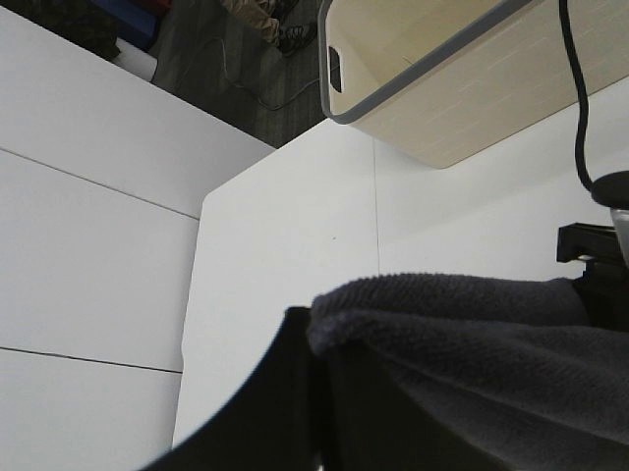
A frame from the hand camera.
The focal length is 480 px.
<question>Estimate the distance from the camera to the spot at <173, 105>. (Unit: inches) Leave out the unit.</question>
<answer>54.6</answer>
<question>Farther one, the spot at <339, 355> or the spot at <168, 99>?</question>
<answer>spot at <168, 99></answer>
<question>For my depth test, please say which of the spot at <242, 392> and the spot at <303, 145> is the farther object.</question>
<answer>spot at <303, 145></answer>
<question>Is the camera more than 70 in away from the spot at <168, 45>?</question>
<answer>Yep</answer>
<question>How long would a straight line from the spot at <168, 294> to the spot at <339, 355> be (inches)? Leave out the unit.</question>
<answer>44.0</answer>
